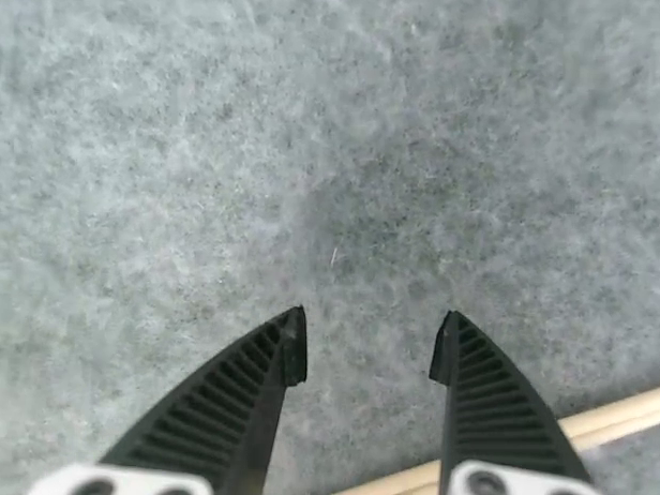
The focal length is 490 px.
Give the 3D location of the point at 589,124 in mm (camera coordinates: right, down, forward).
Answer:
(77, -36, 145)

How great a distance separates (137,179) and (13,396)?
8.8 cm

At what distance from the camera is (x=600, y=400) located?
0.502 ft

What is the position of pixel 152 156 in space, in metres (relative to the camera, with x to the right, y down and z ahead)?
(-0.056, -0.028, 0.152)

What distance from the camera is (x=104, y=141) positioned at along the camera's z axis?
0.153 meters

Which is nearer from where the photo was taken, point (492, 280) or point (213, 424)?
point (213, 424)

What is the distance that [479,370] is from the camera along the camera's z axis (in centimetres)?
10.3

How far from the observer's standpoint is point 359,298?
5.92 inches

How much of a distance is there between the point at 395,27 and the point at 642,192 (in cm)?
8.9

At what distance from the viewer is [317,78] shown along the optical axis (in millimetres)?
147

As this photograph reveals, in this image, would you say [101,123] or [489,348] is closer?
[489,348]

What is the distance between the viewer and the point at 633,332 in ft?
0.493

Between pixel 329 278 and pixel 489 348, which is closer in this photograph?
pixel 489 348

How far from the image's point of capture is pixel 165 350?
15.9 cm

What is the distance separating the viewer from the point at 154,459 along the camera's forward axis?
79mm

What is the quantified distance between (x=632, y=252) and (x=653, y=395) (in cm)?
4.4

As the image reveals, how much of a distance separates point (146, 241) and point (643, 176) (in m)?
0.154
